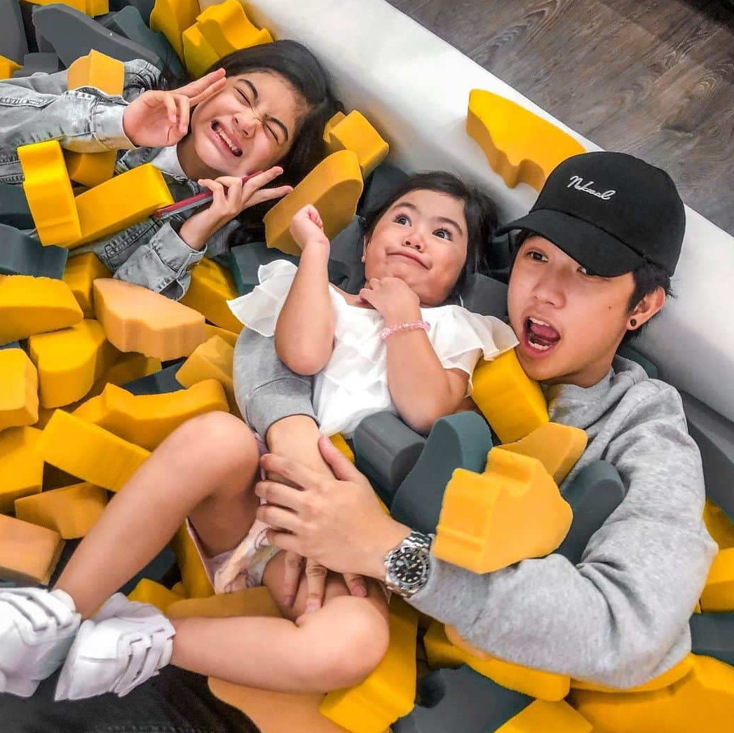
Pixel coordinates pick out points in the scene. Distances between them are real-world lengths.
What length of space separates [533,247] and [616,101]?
0.82 m

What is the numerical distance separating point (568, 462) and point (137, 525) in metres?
0.51

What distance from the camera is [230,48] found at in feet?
4.84

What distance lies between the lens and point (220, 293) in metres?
1.35

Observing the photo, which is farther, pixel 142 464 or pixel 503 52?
pixel 503 52

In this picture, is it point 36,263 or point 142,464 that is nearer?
point 142,464

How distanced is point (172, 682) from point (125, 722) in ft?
0.22

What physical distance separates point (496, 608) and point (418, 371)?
1.12ft

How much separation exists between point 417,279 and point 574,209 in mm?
243

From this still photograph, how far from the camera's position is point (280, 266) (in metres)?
1.19

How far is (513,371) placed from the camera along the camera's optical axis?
40.8 inches

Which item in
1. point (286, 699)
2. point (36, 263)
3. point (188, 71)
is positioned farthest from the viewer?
point (188, 71)

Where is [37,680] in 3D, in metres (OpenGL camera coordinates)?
(-0.37, -0.35, -0.89)

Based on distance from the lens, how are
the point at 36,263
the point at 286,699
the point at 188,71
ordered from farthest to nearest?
1. the point at 188,71
2. the point at 36,263
3. the point at 286,699

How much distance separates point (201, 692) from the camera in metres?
0.93

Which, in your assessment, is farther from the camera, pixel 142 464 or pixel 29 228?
pixel 29 228

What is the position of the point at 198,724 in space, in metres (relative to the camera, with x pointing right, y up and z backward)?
(-0.19, -0.41, -0.90)

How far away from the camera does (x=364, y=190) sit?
1432 millimetres

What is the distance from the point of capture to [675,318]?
114 cm

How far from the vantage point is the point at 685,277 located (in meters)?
1.15

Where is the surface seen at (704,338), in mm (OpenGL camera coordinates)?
(480, 39, -1117)

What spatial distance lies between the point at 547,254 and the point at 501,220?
258 mm

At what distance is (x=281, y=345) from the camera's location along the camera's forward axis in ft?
3.51
